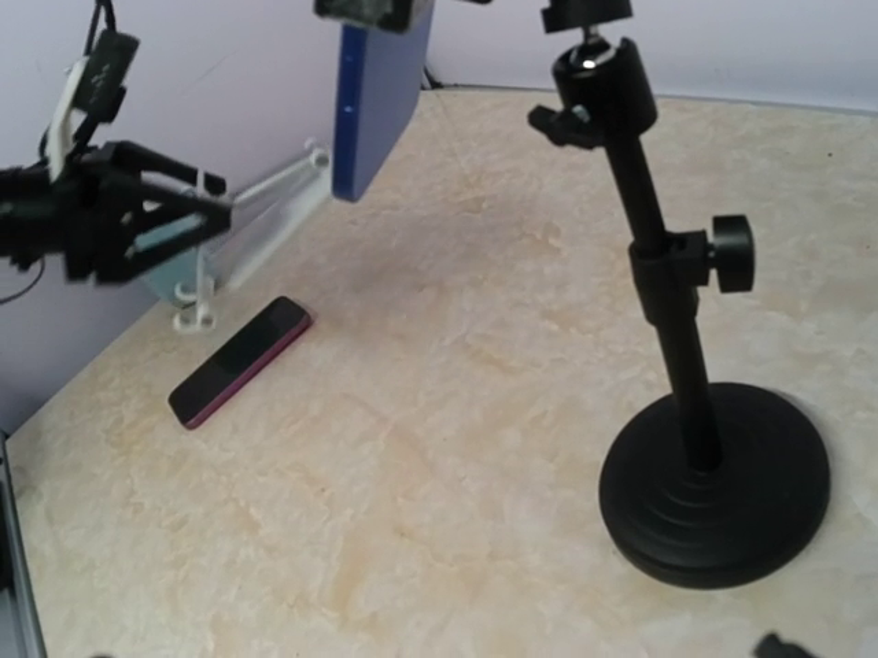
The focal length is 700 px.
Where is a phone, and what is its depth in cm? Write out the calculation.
Pixel: (281, 321)
Opposite edges: (176, 416), (299, 306)
Span in pixels = sqrt((299 - 176)**2 + (416 - 306)**2) = 165 px
Actual span ~ 14.6 cm
Distance = focal length * actual span / span in pixels = 700 * 14.6 / 165 = 61.9 cm
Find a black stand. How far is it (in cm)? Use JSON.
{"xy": [715, 479], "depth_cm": 30.7}
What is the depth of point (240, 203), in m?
0.436
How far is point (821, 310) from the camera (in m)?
0.369
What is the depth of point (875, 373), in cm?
32.4
